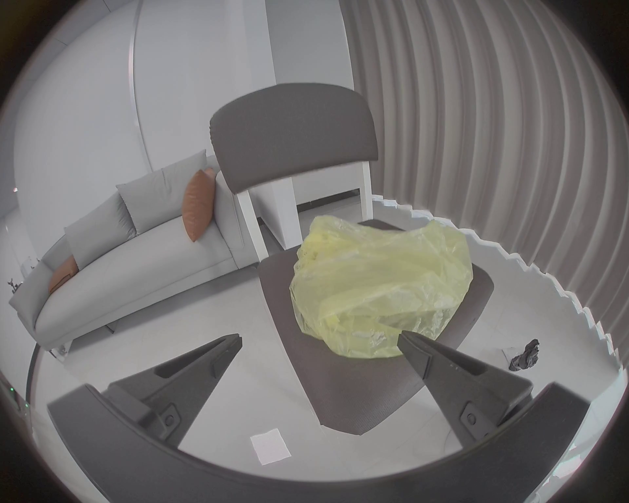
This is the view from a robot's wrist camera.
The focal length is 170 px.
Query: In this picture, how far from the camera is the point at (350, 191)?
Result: ~1.975 m
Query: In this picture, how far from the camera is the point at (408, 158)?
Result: ~1.294 m
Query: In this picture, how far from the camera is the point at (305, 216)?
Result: ~1.692 m
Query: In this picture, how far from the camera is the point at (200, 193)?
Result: ~0.613 m
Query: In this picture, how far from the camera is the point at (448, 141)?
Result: ~0.910 m
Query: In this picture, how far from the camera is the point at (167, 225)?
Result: ~0.881 m
